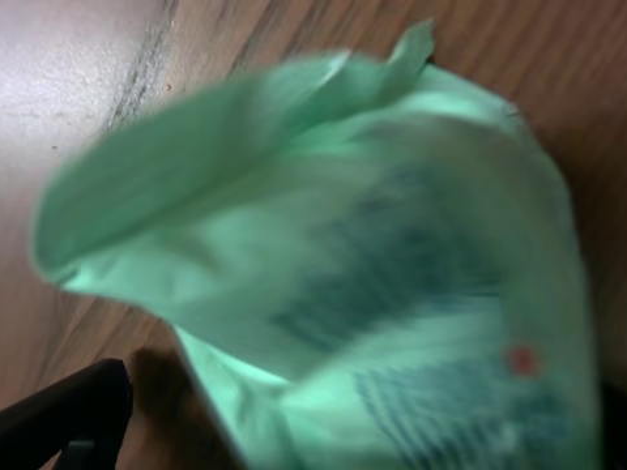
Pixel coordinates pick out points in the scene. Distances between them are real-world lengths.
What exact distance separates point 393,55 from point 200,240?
0.182 feet

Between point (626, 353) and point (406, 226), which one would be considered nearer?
point (406, 226)

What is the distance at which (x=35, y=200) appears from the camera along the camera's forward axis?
0.095 metres

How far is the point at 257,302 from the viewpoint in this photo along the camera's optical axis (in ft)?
0.258

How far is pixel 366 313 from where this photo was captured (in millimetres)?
75

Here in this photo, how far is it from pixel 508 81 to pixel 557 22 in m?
0.017

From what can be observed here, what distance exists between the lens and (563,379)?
7.6 centimetres

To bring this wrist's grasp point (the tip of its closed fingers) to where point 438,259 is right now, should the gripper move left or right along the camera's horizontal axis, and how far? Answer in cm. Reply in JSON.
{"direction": "right", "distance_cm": 1.8}

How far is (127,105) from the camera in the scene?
91mm

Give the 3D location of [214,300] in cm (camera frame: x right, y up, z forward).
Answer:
(-1.9, -1.2, 8.1)

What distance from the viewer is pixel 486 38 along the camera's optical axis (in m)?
0.091

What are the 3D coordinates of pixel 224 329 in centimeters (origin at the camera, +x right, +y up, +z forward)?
(-1.7, -1.8, 8.2)

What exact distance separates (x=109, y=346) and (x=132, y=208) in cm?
3.4

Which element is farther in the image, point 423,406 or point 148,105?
point 148,105

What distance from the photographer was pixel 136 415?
103mm

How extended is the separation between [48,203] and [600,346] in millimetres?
136

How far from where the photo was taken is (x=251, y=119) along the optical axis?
3.47 inches

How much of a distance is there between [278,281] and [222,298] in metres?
0.012

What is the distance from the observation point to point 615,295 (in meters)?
0.103

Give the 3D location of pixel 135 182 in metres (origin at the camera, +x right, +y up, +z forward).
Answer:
(-0.037, 0.011, 0.090)

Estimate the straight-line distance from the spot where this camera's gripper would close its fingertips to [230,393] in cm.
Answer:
2.2

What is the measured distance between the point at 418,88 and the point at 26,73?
0.269 ft

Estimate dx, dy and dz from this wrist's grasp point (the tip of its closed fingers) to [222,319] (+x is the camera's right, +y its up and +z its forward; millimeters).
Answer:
(-21, 18, -14)
